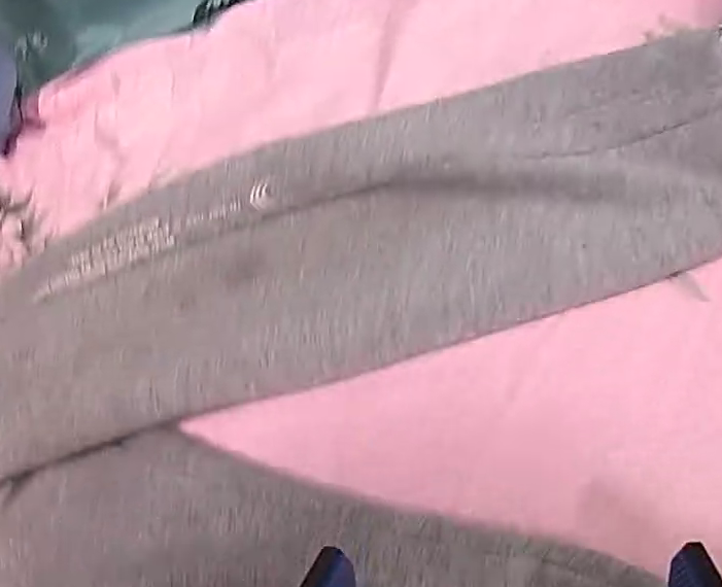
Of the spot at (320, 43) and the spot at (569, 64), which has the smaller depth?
The spot at (569, 64)
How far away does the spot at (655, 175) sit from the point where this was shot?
0.239 meters
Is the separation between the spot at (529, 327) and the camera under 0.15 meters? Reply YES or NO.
NO
